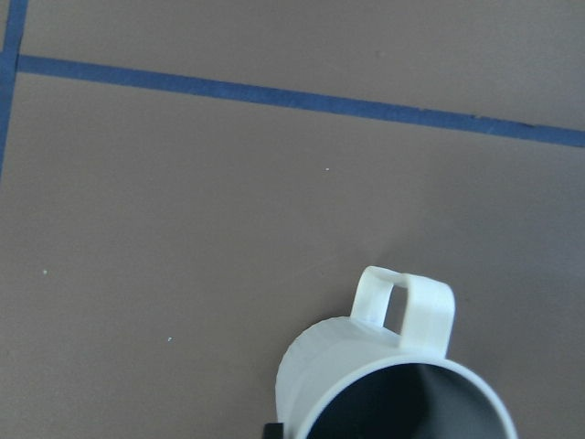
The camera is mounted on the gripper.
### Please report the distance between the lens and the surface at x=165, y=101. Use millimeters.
241 millimeters, roughly.

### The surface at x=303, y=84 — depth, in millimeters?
I'd estimate 244 millimeters.

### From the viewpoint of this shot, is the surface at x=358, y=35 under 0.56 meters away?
yes

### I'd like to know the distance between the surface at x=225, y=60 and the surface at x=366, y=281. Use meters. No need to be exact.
Approximately 0.15 meters.

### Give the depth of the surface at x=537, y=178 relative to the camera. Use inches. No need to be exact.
Approximately 10 inches.

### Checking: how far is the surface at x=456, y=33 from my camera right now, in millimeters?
247 millimeters.

